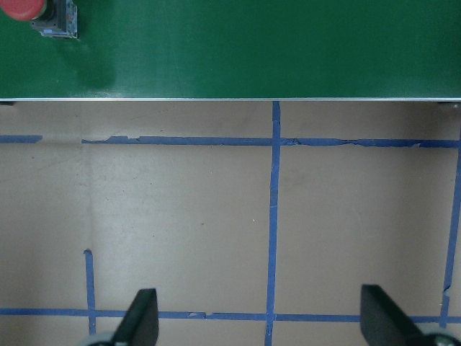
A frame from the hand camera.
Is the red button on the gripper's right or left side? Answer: Left
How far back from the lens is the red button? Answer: ~0.280 m
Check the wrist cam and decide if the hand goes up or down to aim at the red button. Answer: Up
